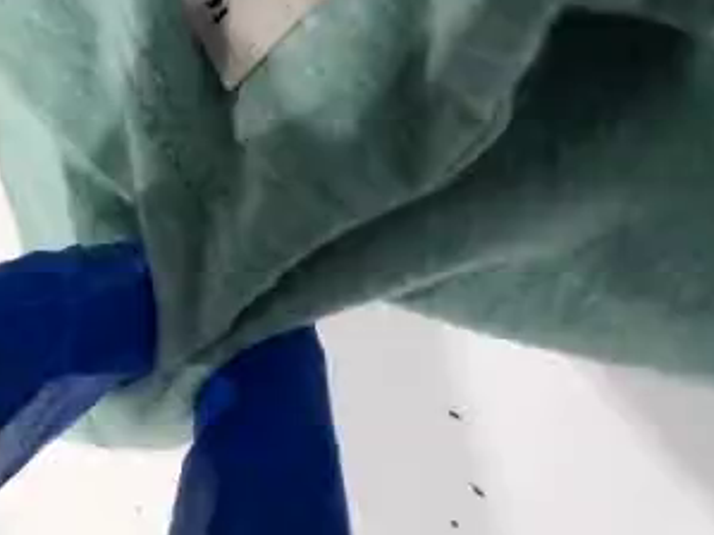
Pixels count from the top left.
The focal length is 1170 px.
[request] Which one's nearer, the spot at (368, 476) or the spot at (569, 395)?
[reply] spot at (569, 395)
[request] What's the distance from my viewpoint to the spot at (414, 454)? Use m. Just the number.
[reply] 0.212
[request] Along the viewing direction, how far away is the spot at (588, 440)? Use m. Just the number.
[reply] 0.192
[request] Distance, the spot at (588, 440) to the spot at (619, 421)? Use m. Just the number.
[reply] 0.007
